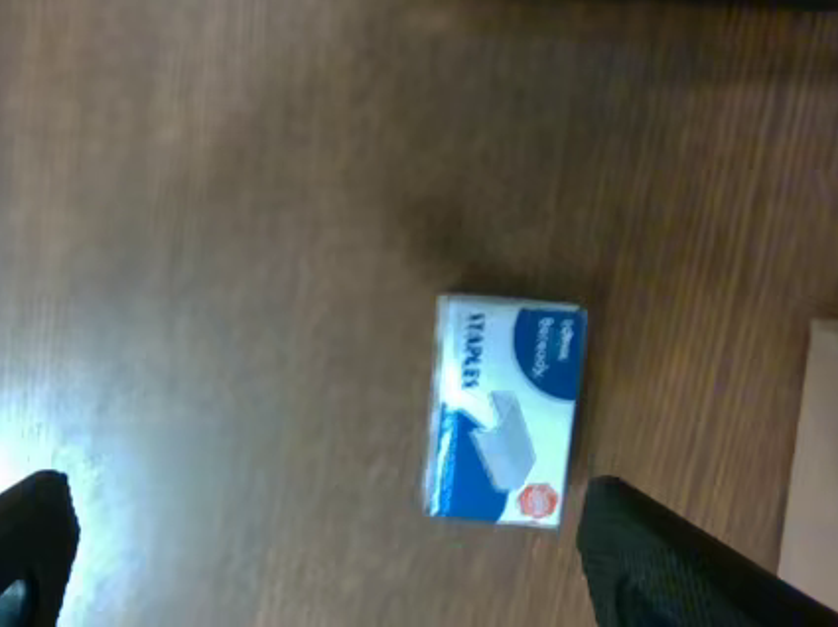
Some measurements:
What's the real length of the box @ (507,340), longest dimension?
A) 42 centimeters
B) 5 centimeters
C) 10 centimeters
D) 21 centimeters
-> B
Grasp planning: width of the box @ (507,340)?
A) 6 centimeters
B) 5 centimeters
C) 3 centimeters
D) 2 centimeters
-> C
